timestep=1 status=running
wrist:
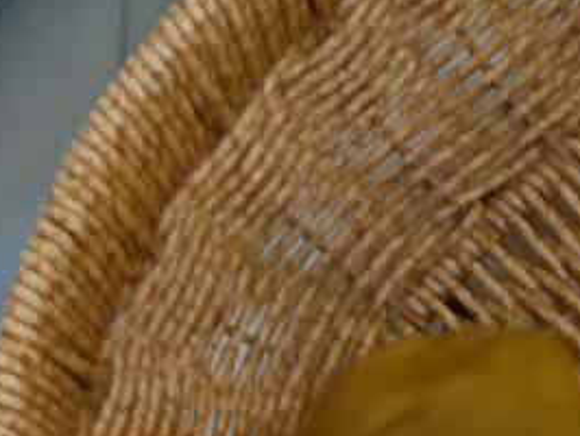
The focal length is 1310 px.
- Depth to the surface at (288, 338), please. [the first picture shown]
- As far as I can tell, the surface at (288, 338) is 24.8 centimeters from the camera.
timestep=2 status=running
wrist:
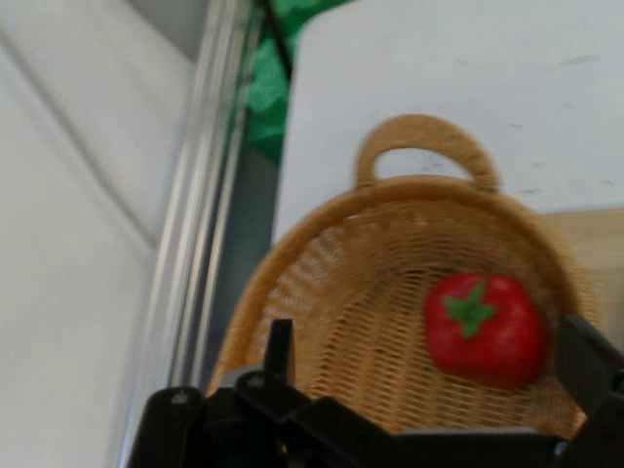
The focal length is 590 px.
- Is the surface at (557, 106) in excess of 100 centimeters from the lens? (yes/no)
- No
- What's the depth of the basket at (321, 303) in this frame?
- The camera depth at the basket at (321, 303) is 50.5 centimeters.
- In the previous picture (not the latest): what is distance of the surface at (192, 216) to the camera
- The distance between the camera and the surface at (192, 216) comes out to 23.8 centimeters.
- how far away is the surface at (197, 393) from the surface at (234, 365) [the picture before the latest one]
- The surface at (197, 393) lies at a distance from the surface at (234, 365) of about 0.9 centimeters.
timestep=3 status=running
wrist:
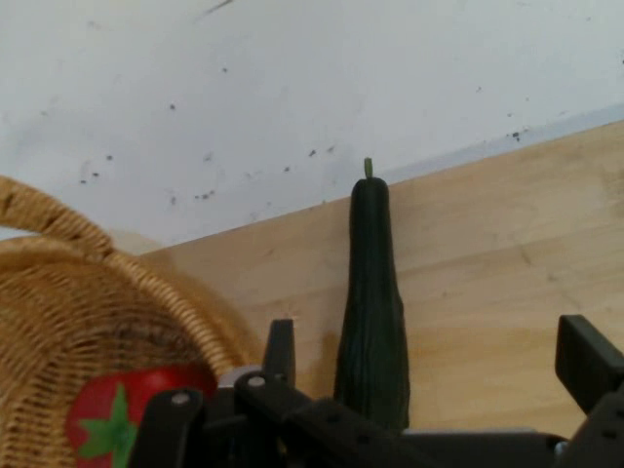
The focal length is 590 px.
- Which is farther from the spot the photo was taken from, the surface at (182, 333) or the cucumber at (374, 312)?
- Of the two, the surface at (182, 333) and the cucumber at (374, 312), the farther is the surface at (182, 333).
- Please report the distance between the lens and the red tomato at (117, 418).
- Looking through the camera, the red tomato at (117, 418) is about 26.8 centimeters away.
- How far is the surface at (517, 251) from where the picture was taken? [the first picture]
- From where the picture was taken, the surface at (517, 251) is about 25.8 centimeters away.
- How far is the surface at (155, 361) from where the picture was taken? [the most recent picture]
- The picture puts the surface at (155, 361) at a depth of 33.9 centimeters.
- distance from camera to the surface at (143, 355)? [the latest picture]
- Measured from the camera, the surface at (143, 355) is 34.3 centimeters away.
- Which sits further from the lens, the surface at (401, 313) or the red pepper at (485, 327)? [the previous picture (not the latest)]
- Ranking the red pepper at (485, 327) and the surface at (401, 313) by depth, the farther comes out as the surface at (401, 313).
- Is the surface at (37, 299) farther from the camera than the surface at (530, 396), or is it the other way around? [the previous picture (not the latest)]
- Out of the surface at (37, 299) and the surface at (530, 396), the one further from the camera is the surface at (37, 299).
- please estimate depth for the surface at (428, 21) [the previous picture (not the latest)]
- Seen from the camera, the surface at (428, 21) lies at a depth of 62.2 centimeters.
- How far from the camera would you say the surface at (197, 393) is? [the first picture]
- The camera sees the surface at (197, 393) at a depth of 24.1 centimeters.
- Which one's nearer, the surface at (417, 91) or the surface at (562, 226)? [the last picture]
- Checking the surface at (417, 91) against the surface at (562, 226), the one with less depth is the surface at (562, 226).
